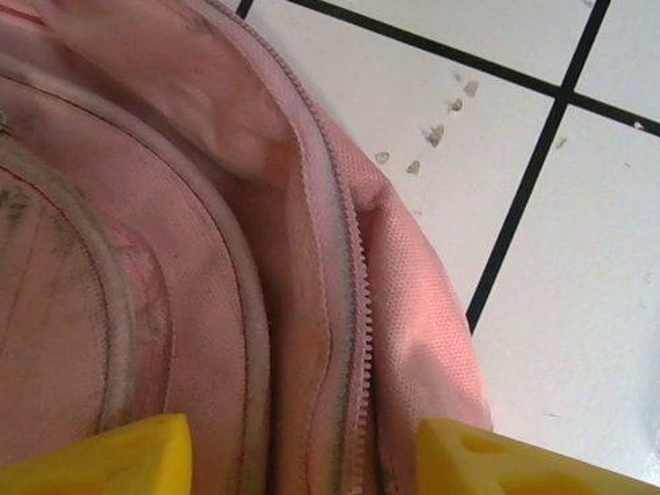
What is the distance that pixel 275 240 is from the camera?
12.0 centimetres

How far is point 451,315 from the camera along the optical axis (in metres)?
0.122

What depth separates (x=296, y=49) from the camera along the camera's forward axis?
0.540 ft

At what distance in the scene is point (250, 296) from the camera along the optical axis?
115 mm

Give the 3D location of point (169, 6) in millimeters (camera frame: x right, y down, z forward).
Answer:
(-36, -54, 117)

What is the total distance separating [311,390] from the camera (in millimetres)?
103

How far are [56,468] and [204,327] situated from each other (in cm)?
4.7

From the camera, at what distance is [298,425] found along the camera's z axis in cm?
10.5

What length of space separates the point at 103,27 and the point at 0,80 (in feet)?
0.093

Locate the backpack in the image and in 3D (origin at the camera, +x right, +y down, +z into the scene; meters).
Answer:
(66, 260), at (-0.056, 0.003, 0.110)

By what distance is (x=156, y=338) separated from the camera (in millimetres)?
111

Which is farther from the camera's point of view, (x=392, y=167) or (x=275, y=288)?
(x=392, y=167)

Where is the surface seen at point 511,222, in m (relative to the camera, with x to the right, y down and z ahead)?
(0.052, -0.007, 0.157)

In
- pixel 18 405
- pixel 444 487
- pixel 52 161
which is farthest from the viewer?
pixel 52 161

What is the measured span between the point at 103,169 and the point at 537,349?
0.409 feet

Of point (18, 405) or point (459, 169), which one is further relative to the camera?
point (459, 169)

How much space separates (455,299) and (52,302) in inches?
3.51

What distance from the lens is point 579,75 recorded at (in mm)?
161
